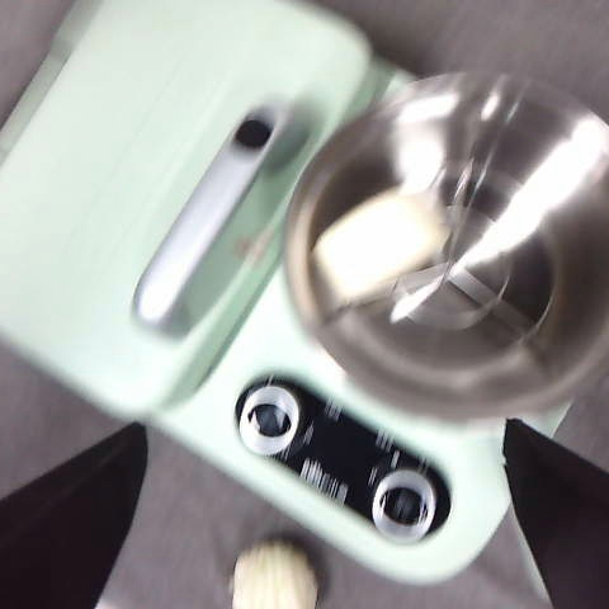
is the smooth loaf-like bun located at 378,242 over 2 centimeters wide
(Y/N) Y
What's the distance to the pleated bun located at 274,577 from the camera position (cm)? 35.1 centimeters
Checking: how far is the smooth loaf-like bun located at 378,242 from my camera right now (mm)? 255 millimeters
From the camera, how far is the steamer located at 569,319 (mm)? 252 millimeters
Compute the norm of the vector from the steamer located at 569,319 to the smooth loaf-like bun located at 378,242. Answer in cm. 9.0 centimeters
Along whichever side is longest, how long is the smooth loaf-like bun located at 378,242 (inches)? 2.4 inches
